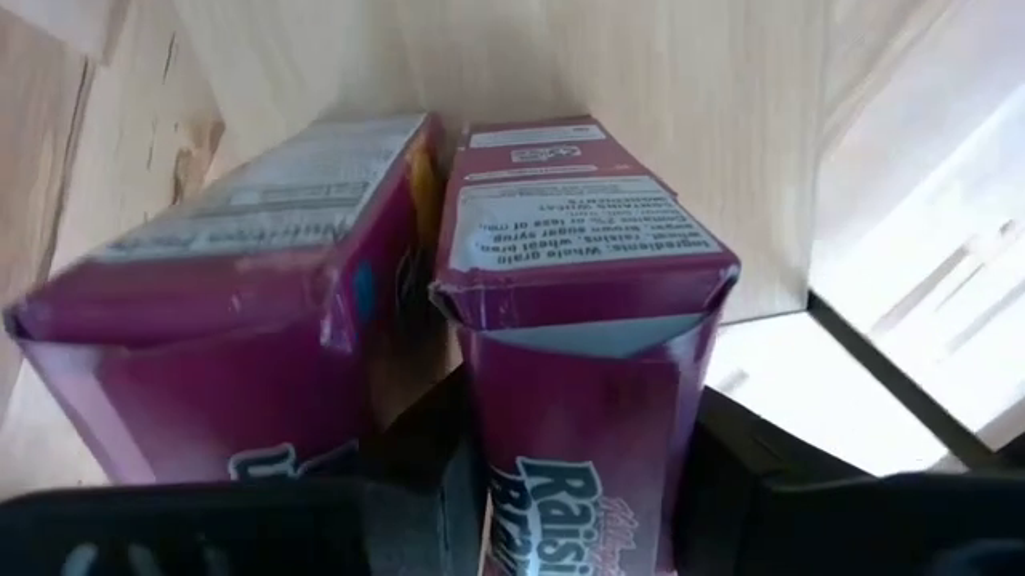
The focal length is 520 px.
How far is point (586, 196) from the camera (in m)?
0.086
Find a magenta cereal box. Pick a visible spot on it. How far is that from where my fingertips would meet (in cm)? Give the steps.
Where the fingertips would meet: at (573, 376), depth ≈ 10.9 cm
Magenta cereal box: at (577, 304), depth ≈ 6.2 cm
Ahead = object depth - fingertip depth = 6.2 - 10.9 = -4.7 cm
Right of the fingertips ≈ -0.4 cm
Down from the fingertips ≈ -1.7 cm
Total distance = √(ahead² + right² + down²) = √((-4.7)² + (-0.4)² + (-1.7)²) = 5.0 cm
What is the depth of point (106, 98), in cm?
20.2
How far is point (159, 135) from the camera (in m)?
0.209
